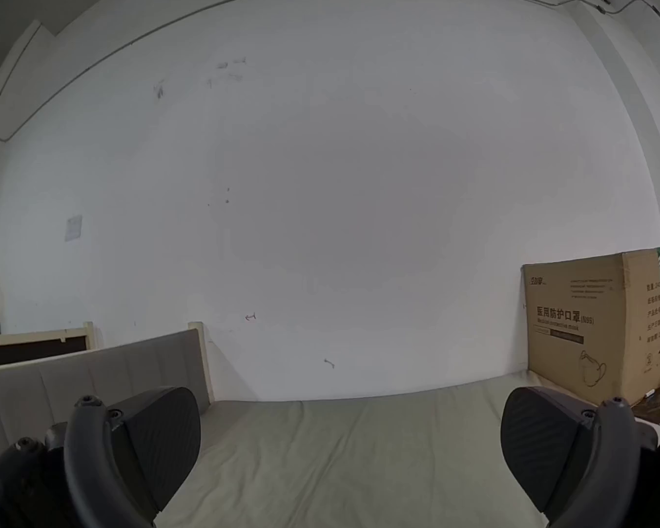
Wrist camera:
Tell me: the spot at (415, 484) or the spot at (534, 71), which is nearer the camera?
Answer:
The spot at (415, 484), I think.
What is the Euclidean distance between the spot at (423, 140) and the spot at (540, 311)?
Answer:
That's roughly 95 centimeters.
nearer the camera? the spot at (540, 311) or the spot at (405, 95)
Answer:
Closer: the spot at (540, 311)
which one is more distant the spot at (473, 242) or the spot at (143, 195)
Answer:
The spot at (143, 195) sits farther back.
